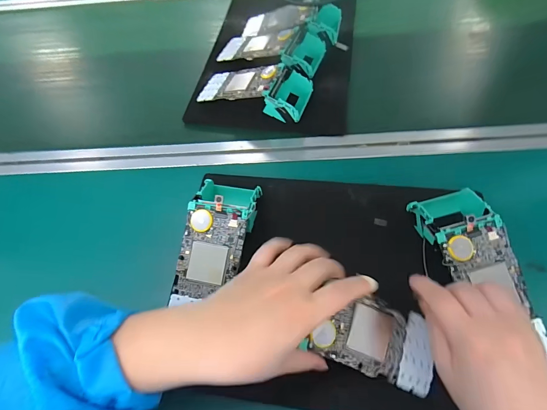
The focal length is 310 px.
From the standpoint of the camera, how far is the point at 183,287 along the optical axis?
333mm

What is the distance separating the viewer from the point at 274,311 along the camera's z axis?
0.778 ft

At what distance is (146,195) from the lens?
3.910 feet

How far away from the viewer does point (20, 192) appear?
0.817 metres

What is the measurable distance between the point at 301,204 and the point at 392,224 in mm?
108

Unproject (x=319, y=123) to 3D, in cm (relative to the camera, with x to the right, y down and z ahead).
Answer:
(6.8, -12.0, 46.1)

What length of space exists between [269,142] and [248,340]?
0.317m

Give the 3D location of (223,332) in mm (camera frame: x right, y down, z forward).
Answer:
(-37, 95, 232)

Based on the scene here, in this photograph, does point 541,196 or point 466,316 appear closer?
point 466,316

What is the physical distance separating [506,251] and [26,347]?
413 mm

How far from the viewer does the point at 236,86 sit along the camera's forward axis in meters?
0.468

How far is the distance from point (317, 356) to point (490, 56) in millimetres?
1144

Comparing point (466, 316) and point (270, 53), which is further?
point (270, 53)

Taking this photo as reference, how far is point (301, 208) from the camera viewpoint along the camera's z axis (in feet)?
1.238

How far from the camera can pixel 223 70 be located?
1.704ft

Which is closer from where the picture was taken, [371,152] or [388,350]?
[388,350]

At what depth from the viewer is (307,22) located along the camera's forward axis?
0.504 m

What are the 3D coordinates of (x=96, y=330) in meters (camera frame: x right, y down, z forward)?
(-0.133, 0.095, 0.234)

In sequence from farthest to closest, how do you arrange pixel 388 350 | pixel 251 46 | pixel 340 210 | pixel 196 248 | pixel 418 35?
pixel 418 35 > pixel 251 46 > pixel 340 210 > pixel 196 248 > pixel 388 350

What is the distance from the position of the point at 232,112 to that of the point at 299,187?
17.3 centimetres

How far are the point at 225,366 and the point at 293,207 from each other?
0.199 m

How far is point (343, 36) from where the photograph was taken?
0.545 m

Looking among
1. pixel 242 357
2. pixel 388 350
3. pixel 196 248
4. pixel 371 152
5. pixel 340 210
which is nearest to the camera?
pixel 242 357
